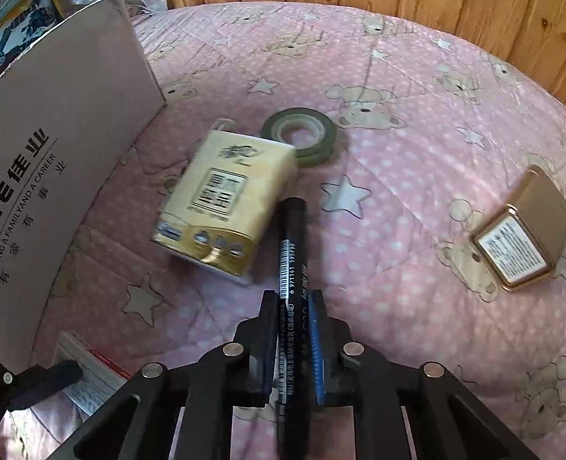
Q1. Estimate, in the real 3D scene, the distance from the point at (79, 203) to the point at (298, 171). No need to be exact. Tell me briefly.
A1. About 16cm apart.

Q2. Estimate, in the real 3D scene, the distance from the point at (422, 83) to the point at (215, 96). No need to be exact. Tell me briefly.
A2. About 19cm apart.

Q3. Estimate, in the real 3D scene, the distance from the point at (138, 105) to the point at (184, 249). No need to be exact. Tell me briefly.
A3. About 14cm apart.

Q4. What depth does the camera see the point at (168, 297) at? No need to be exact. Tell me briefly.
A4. Close to 13cm.

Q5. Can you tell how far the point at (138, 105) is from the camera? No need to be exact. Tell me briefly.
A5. The point at (138, 105) sits about 17cm away.

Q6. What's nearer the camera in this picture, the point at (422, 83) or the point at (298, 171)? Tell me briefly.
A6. The point at (298, 171) sits closer.

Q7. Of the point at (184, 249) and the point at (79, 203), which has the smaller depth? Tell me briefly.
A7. The point at (184, 249), by the look of it.

